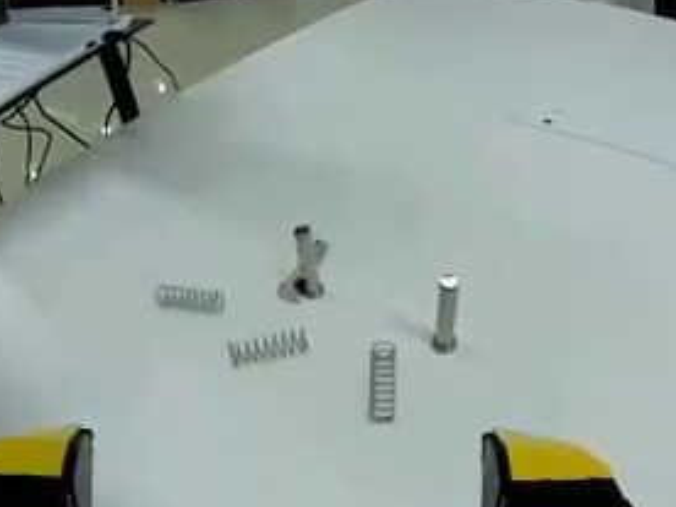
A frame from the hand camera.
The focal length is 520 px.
Operator: If I'm looking through this camera, how far away is the spot at pixel 525,486?
Robot: About 8.7 centimetres
Operator: Would you say the spot at pixel 415,8 lies more than 200 centimetres from where the camera is? (Y/N)
Robot: N
Operator: What's the z-distance of the spot at pixel 167,221 from the camera?
Robot: About 46.4 centimetres
